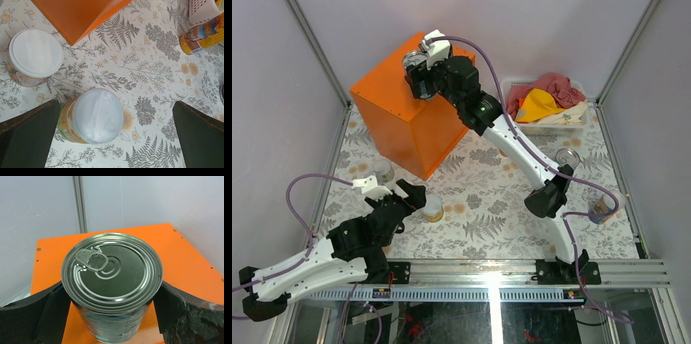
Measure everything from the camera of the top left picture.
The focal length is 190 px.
What distance is the yellow tube can at pixel 211,31 from the camera at?
Answer: ~44.9 cm
So how far away from us is the white-topped can at pixel 93,115 in this picture?
Answer: ~24.9 cm
I'd like to know which is nearer the camera: pixel 162,38 or pixel 90,122.
Answer: pixel 90,122
